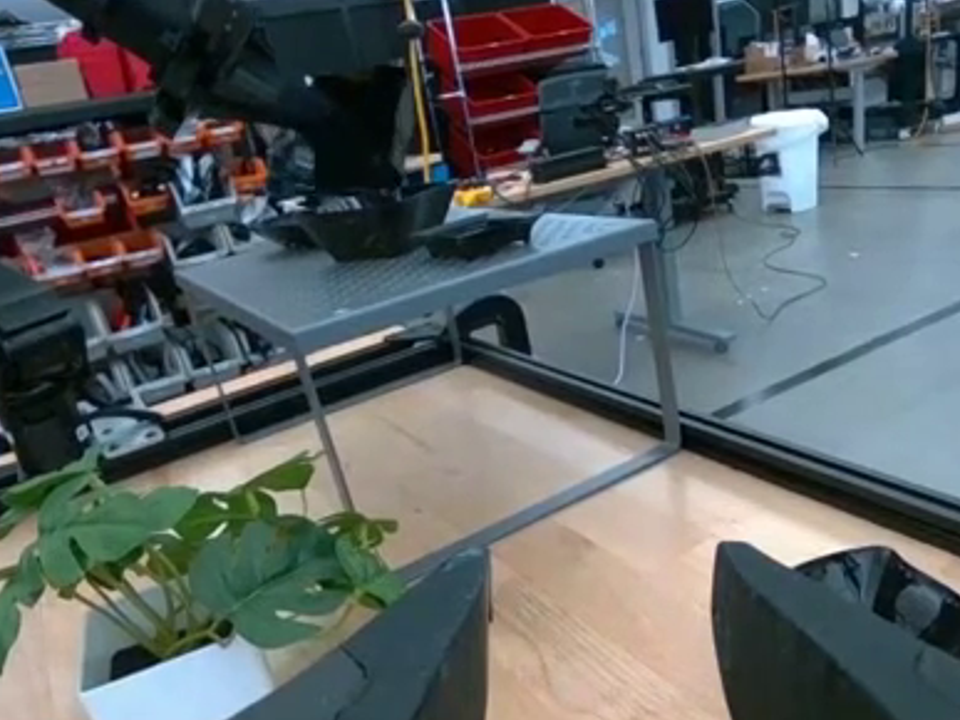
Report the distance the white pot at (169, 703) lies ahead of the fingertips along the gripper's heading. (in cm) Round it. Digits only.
17
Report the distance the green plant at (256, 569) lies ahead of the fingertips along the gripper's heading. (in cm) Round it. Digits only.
17
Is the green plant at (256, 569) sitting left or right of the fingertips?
left
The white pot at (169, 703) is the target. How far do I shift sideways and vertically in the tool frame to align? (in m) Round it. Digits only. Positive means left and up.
[0.15, -0.16]
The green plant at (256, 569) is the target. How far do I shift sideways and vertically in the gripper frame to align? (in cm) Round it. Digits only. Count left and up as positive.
[11, -10]
